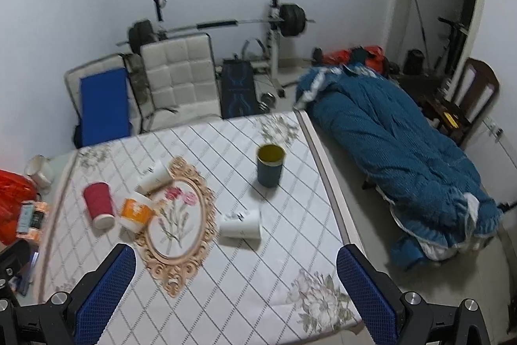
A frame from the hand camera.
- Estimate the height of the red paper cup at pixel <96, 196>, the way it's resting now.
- ~3.1 inches
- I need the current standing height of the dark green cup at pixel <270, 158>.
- ~4.1 inches
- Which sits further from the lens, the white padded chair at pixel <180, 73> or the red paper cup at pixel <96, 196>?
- the white padded chair
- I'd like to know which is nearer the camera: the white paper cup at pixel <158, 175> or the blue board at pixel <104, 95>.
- the white paper cup
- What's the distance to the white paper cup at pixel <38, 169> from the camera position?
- ~25.1 inches
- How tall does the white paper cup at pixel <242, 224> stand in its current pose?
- ~2.7 inches
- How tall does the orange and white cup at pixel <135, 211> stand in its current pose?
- ~3.0 inches
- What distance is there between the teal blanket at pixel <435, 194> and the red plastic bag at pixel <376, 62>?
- ~69.7 inches
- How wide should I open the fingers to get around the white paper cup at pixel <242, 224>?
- ~2.4 inches
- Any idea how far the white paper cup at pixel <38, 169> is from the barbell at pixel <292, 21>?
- ~79.1 inches
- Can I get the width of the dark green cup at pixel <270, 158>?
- ~2.5 inches
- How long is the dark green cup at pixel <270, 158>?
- ~4.4 inches
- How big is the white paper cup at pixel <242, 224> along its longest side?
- ~3.7 inches
